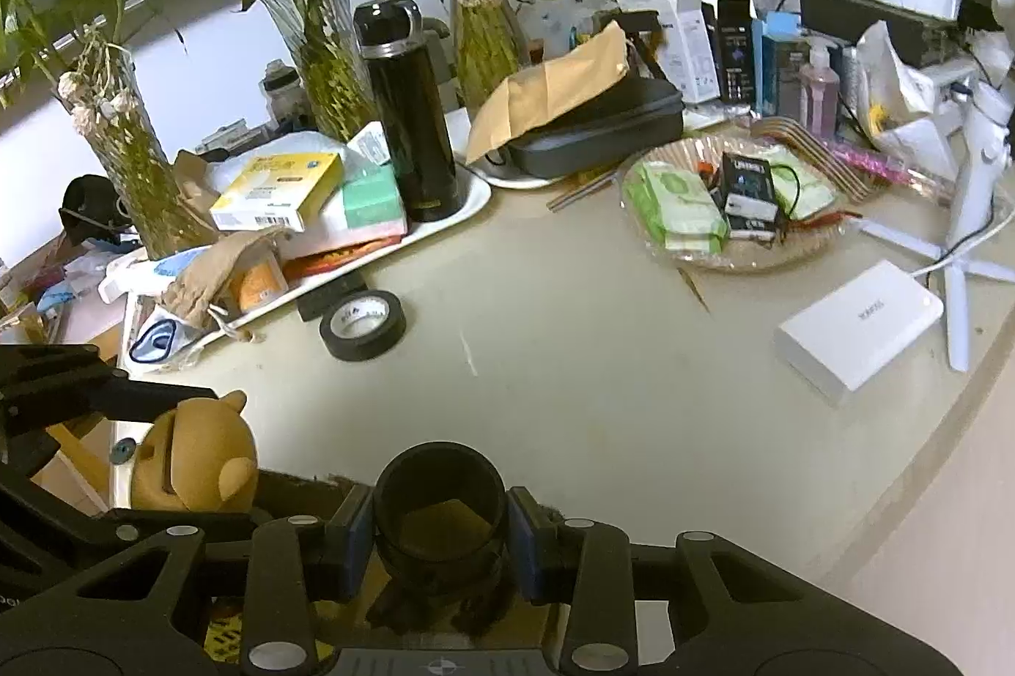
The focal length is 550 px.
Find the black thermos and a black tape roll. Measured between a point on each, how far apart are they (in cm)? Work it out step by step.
Black thermos: at (411, 114), depth: about 50.0 cm
Black tape roll: at (364, 326), depth: about 48.6 cm
Offset in the image plane: about 21.6 cm
Depth offset = 50.0 - 48.6 = 1.4 cm
Total distance = sqrt(offset in the image plane^2 + depth offset^2) = sqrt(21.6^2 + 1.4^2) = 21.6 cm
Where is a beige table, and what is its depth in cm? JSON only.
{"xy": [595, 373], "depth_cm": 38.6}
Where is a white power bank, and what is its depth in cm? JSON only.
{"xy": [860, 331], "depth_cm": 31.5}
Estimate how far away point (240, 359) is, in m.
0.496
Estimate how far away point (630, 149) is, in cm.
53.4
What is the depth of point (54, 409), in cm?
18.4
